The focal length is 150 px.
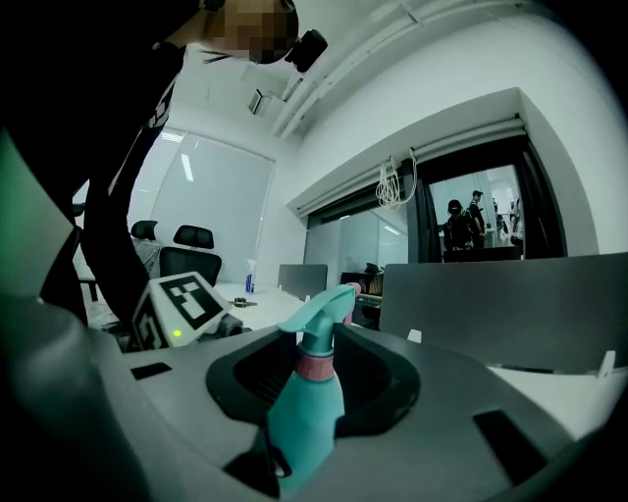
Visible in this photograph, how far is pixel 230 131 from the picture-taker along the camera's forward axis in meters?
1.414

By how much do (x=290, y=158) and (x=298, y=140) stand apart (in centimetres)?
39.1

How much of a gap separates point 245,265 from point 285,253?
482 millimetres

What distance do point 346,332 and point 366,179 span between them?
1.170m

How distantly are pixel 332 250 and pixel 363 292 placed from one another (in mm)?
744

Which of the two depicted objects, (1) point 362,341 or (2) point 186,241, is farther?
(2) point 186,241

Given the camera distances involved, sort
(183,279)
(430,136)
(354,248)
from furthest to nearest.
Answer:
(354,248) → (430,136) → (183,279)

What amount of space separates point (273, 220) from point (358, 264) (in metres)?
1.378

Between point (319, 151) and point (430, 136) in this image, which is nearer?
point (430, 136)

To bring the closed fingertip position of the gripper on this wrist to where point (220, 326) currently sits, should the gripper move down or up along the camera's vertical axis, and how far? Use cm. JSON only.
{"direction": "down", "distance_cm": 2.1}

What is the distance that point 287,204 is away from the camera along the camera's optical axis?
1773 millimetres

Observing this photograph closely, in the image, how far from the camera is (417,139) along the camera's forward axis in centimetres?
63.1

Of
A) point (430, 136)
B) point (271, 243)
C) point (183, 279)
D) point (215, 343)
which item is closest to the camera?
point (215, 343)

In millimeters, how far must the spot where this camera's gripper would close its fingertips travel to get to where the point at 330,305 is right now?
23

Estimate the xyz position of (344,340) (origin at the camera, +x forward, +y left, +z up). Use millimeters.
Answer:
(92, -21, -60)

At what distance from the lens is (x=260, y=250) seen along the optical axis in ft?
5.362

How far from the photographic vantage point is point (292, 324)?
9.6cm

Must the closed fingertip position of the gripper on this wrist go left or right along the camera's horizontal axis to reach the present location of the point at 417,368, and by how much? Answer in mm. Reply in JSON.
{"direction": "right", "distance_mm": 50}

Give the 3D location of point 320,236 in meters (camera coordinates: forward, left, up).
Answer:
(2.013, -0.077, 0.222)

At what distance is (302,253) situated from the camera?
6.278 feet

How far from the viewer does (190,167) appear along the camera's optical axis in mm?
1214

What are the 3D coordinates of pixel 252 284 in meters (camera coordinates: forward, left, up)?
(1.009, 0.445, -0.229)

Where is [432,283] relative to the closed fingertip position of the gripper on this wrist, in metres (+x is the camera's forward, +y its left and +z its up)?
(0.231, -0.326, -0.031)

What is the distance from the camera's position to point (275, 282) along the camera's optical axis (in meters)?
1.702

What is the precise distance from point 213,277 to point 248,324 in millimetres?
946

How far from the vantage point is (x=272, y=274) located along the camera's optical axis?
169.3 cm
